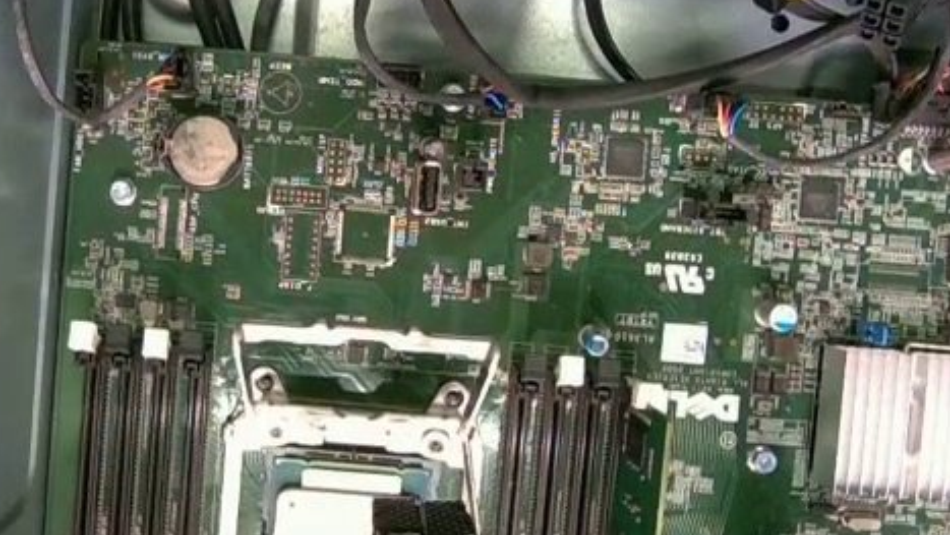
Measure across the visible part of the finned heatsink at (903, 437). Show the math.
Physical size ≈ 4.3 cm
Opposite edges: (898, 500), (910, 352)
Apparent size = √((910 − 898)² + (500 − 352)²) = 148 px
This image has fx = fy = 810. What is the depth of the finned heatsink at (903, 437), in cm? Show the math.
Distance = focal length × physical size / apparent size = 810 × 4.3 / 148 = 23.5 cm
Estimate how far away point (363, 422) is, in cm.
22.7
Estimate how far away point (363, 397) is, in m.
0.238
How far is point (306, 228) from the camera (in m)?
0.237
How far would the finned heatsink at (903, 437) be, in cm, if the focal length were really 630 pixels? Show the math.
Distance = focal length × physical size / apparent size = 630 × 4.3 / 148 = 18.3 cm
